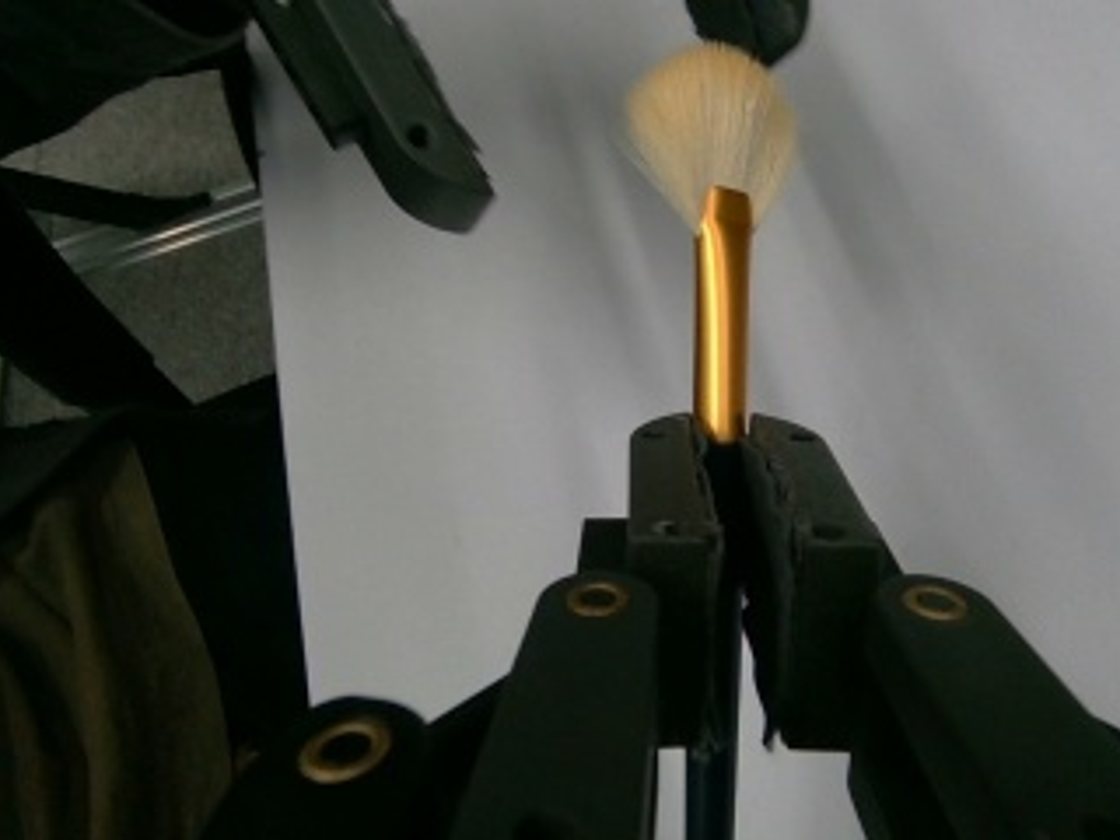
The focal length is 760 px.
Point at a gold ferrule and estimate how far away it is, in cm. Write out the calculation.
Location: (722, 236)
Edge pixels: (719, 442), (725, 190)
Size in pixels = sqrt((725 - 719)^2 + (442 - 190)^2) = 252 px
Physical size ≈ 3.0 cm
Depth = focal length * physical size / size in pixels = 760 * 3.0 / 252 = 9.0 cm
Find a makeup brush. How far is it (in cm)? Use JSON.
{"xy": [712, 127], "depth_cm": 9.1}
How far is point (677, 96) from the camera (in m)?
0.092
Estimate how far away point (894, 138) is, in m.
0.232
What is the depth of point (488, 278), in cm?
23.4
